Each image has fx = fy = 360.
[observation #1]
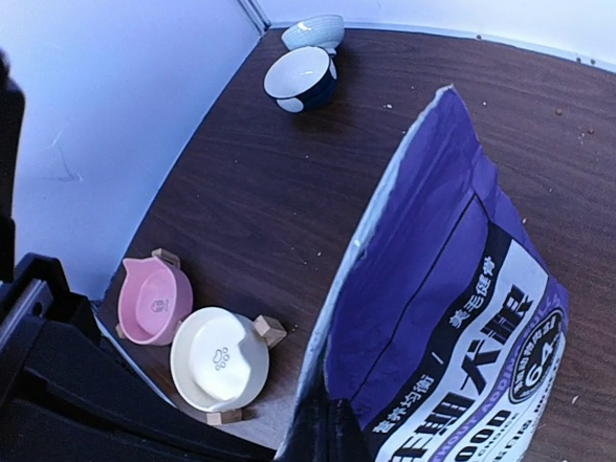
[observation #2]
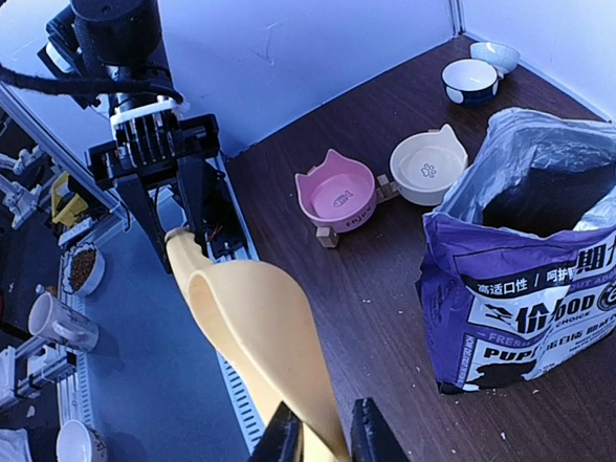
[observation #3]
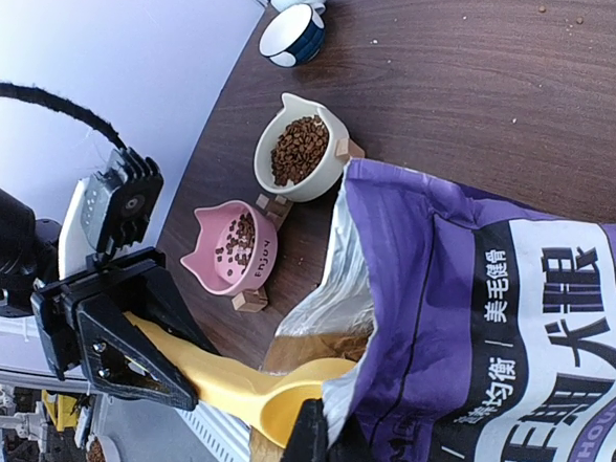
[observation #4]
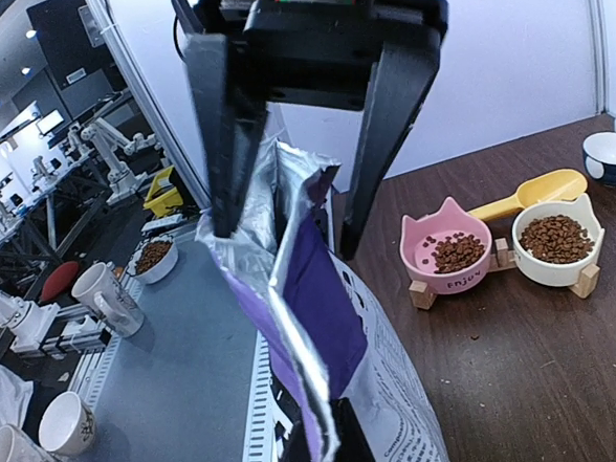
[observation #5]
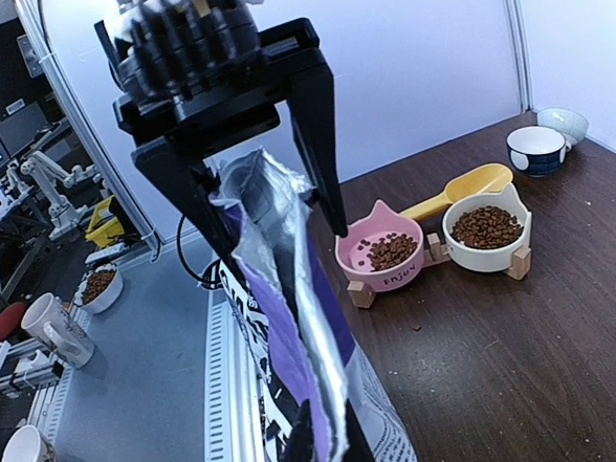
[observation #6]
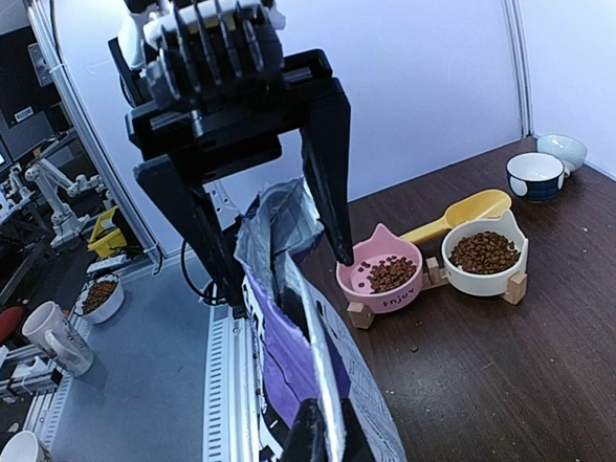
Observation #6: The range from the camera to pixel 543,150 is 58.6 centimetres.
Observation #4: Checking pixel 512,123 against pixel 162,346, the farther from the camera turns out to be pixel 512,123.
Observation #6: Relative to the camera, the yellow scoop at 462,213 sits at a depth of 55.0 centimetres.
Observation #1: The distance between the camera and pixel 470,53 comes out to 46.6 centimetres.
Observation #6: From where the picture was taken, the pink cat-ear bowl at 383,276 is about 51.8 centimetres away.
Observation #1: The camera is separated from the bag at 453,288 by 13.1 centimetres.
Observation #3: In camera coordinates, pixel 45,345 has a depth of 16.5 centimetres.
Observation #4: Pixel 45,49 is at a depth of 57.7 centimetres.
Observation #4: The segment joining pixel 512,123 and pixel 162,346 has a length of 86.6 centimetres.
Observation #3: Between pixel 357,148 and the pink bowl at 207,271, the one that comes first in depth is pixel 357,148.
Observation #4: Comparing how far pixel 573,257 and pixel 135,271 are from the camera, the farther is pixel 135,271.
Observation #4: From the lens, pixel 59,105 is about 354.2 centimetres away.
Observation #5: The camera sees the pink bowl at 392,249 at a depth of 50.1 centimetres.
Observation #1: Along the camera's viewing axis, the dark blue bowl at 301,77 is 50.1 centimetres out.
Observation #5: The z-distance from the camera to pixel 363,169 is 81.4 centimetres.
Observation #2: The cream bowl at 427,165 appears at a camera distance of 56.1 centimetres.
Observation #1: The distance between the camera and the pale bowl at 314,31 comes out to 51.4 centimetres.
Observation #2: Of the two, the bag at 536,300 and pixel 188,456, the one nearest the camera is the bag at 536,300.
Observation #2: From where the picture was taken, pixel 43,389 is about 64.7 centimetres away.
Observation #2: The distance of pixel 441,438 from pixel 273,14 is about 80.3 centimetres.
